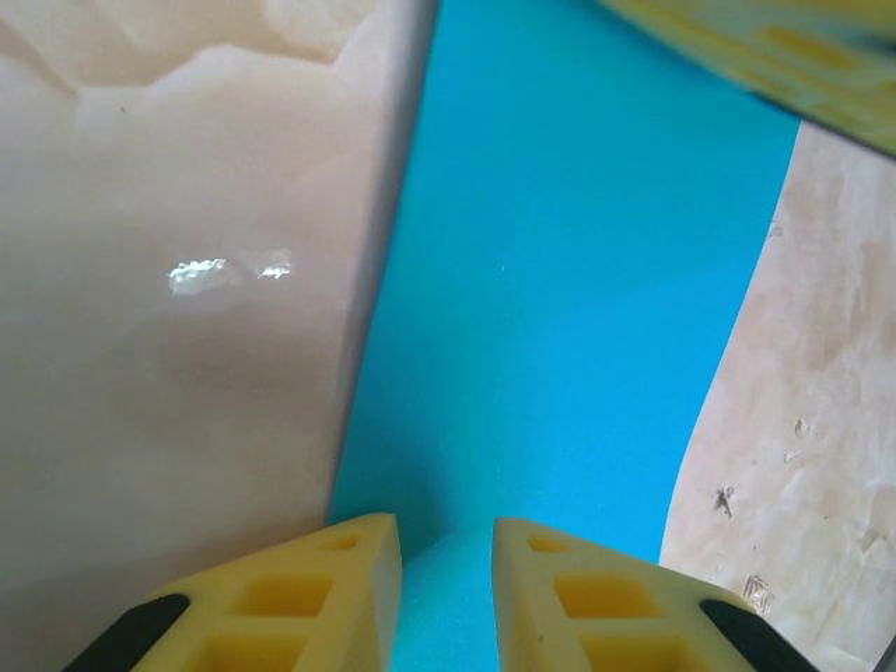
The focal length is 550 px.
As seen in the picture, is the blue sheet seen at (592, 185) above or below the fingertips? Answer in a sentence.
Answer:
In the picture, the blue sheet seen at (592, 185) is above the fingertips.
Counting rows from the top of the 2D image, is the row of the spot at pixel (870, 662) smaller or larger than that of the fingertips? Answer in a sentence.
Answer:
The row number is larger for the spot at pixel (870, 662).
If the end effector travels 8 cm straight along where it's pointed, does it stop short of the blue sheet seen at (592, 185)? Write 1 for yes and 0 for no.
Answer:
0
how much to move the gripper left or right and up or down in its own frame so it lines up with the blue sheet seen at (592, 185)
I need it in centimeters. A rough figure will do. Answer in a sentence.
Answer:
Move the gripper 3 cm to the right and 5 cm up.
